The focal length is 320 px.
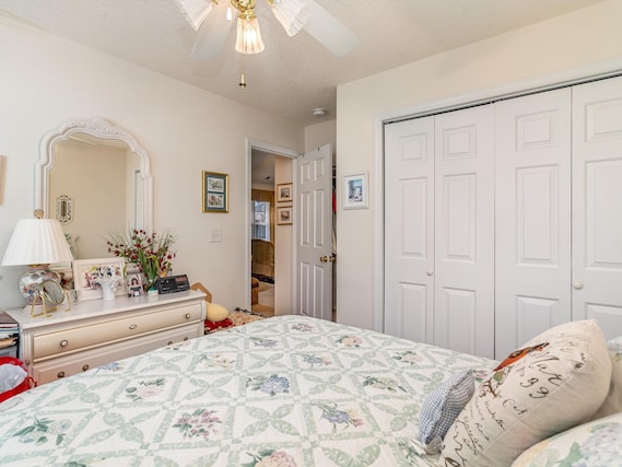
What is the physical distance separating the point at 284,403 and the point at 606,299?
6.68ft

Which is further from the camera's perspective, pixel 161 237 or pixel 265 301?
pixel 265 301

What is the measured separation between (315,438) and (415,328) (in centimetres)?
197

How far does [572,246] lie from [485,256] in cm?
48

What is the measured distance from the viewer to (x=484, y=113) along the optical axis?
2294mm

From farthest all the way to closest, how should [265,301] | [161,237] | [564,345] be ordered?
[265,301]
[161,237]
[564,345]

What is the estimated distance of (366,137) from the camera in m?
2.80

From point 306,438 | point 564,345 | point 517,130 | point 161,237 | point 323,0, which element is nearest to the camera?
point 564,345

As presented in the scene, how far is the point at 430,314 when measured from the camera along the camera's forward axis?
99.7 inches

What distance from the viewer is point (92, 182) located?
231 cm

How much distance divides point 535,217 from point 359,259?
4.32 feet

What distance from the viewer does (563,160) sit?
2.02m

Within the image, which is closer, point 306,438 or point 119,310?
point 306,438

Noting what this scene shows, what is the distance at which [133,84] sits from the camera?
8.15ft

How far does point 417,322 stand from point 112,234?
8.10 ft

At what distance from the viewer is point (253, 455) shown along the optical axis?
76cm

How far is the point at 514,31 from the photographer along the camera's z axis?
2.13 meters

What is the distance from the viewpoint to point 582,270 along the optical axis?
6.48 feet

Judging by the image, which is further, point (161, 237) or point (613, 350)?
point (161, 237)

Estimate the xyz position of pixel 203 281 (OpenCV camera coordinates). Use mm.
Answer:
(-1002, 450, 2971)

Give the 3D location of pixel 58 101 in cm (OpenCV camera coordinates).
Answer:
(-169, -88, 211)

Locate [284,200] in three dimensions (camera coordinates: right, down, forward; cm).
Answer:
(-34, -41, 405)

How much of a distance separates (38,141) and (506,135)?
309cm
